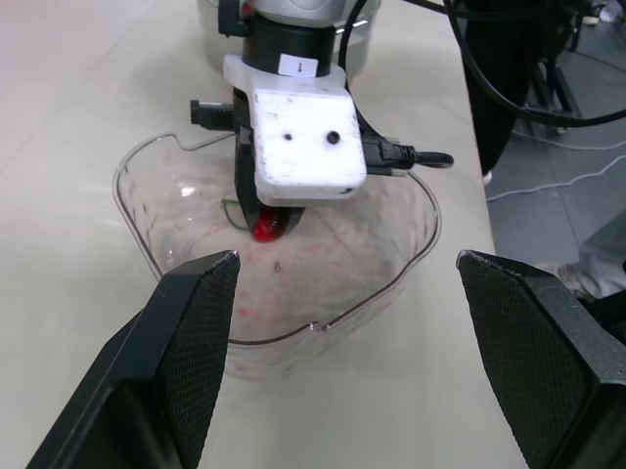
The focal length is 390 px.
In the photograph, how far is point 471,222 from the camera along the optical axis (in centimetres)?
31.2

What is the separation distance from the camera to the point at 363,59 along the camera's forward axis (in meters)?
0.413

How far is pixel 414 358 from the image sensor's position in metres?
0.238

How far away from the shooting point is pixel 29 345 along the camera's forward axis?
0.221 m

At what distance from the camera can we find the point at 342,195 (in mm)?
171

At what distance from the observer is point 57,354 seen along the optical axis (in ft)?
0.720

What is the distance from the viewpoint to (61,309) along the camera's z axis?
0.236 m

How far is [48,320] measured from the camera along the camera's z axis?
0.231 metres

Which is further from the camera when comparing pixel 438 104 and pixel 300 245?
pixel 438 104

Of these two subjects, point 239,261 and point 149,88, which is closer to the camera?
point 239,261

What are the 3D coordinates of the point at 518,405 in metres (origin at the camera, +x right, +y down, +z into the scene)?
(0.039, 0.033, 0.073)

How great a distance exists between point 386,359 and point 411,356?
0.016 metres

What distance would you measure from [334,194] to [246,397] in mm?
127

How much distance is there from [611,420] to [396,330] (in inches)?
7.65

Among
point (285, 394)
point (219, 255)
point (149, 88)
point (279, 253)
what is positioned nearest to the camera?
point (219, 255)

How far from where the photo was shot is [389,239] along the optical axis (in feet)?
0.965

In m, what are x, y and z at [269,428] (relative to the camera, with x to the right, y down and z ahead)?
(-0.024, 0.105, 0.206)

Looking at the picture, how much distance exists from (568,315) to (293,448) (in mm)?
177

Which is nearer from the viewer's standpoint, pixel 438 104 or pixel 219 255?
pixel 219 255

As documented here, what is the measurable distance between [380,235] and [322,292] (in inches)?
2.67

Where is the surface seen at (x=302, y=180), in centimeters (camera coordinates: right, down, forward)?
(-0.5, -2.2, 16.0)

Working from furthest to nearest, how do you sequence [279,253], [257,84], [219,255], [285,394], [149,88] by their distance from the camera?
[149,88] > [279,253] > [285,394] > [257,84] > [219,255]

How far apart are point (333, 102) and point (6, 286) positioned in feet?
0.767
